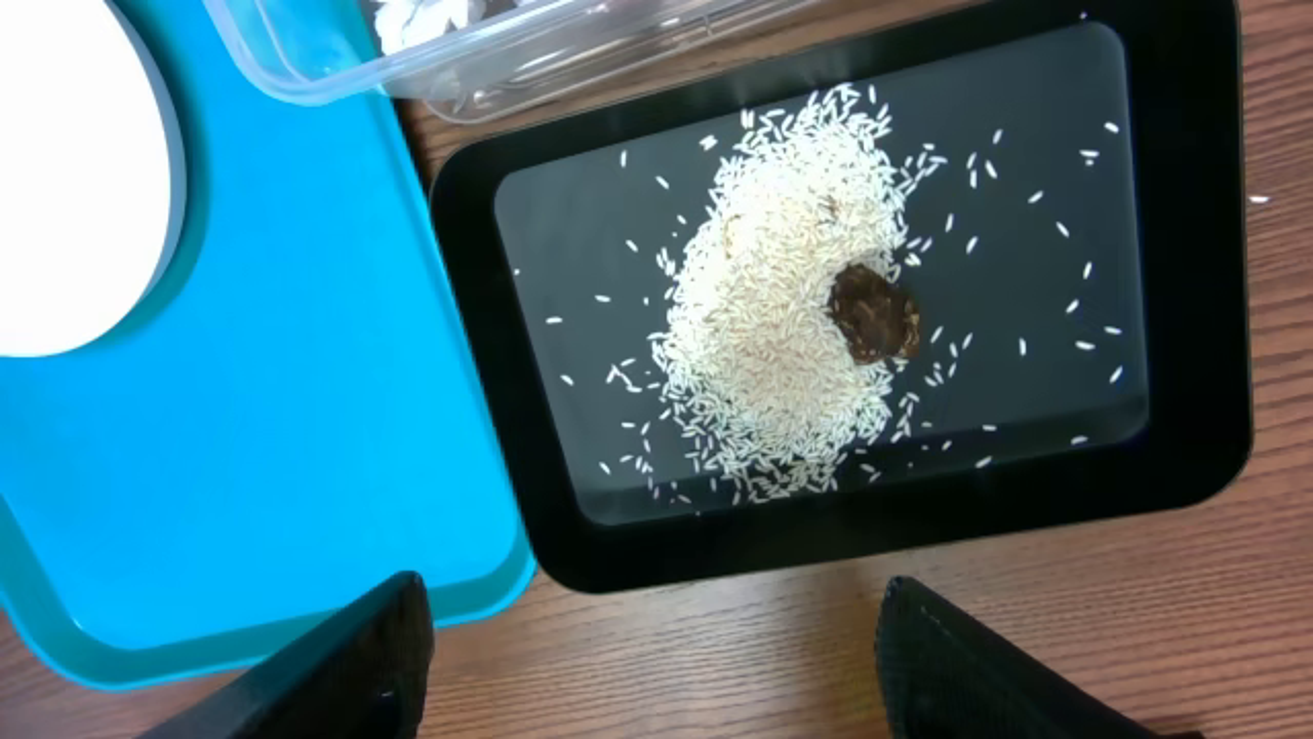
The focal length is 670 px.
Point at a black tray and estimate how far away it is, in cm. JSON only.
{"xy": [1164, 421], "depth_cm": 26.6}
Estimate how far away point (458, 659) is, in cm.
34.8
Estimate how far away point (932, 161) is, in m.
0.256
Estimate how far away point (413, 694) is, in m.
0.090
